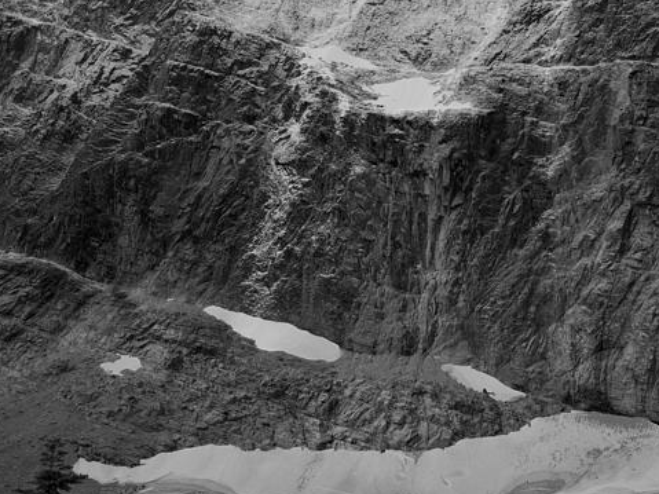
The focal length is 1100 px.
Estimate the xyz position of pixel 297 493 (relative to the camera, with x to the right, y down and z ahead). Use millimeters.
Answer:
(-2035, 16258, 73612)

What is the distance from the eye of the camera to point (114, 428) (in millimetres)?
80006

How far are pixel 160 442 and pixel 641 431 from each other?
3375 centimetres

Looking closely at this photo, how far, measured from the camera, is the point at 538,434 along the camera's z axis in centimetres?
7691

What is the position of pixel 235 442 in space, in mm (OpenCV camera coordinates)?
(-6564, 13844, 79346)

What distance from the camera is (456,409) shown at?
78744 mm

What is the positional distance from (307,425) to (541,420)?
16.8 meters

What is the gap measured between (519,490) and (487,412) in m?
8.32

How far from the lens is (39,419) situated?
80.8m

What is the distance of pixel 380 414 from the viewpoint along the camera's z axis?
262 ft

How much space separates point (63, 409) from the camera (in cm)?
8189

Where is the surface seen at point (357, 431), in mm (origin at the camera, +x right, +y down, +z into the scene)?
(2005, 13156, 79084)

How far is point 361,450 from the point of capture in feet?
254

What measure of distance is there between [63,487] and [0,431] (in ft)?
216

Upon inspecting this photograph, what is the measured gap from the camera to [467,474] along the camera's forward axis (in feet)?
243

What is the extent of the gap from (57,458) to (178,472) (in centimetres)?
6017

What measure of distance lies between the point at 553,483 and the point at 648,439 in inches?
322

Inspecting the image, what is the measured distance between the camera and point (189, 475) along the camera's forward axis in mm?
75483
